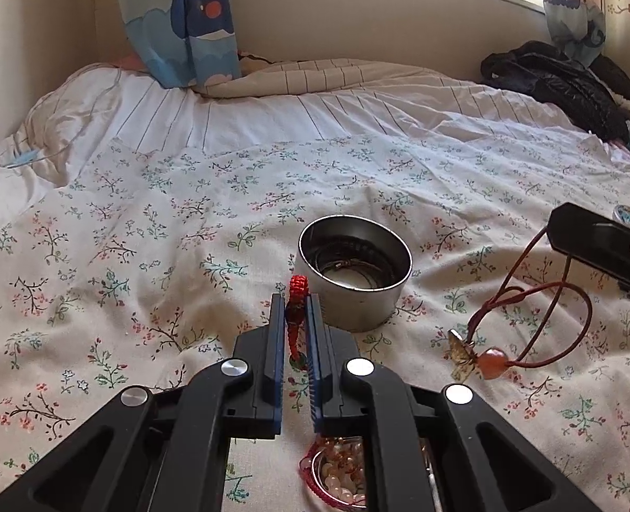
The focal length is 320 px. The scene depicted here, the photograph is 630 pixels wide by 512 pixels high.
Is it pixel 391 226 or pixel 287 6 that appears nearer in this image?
pixel 391 226

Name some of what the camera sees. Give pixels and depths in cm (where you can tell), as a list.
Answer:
- steel tin (355, 301): 23.9 cm
- bedspread (82, 275): 25.8 cm
- dangling red cord necklace (549, 327)
- red braided bracelet (297, 296)

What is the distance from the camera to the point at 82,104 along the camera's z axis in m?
0.52

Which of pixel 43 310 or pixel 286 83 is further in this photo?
pixel 286 83

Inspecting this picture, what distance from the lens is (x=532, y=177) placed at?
1.373ft

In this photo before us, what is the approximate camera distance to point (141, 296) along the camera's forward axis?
11.23 inches

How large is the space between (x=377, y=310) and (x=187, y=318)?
158 millimetres

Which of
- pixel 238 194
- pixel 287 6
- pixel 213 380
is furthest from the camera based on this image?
pixel 287 6

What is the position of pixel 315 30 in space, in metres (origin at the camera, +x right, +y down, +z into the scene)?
(0.017, -0.747, 0.894)

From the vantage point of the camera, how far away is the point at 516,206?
0.37 meters

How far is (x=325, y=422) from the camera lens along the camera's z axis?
0.07 m

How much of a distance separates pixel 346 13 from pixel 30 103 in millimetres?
1030

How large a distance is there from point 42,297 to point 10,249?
75mm

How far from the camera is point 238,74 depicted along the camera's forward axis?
828 millimetres

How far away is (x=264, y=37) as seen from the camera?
0.89 meters

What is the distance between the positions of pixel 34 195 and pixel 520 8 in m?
1.64

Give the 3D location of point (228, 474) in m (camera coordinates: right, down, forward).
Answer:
(-0.043, 0.120, 0.142)

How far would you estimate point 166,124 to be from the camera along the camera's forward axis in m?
0.62
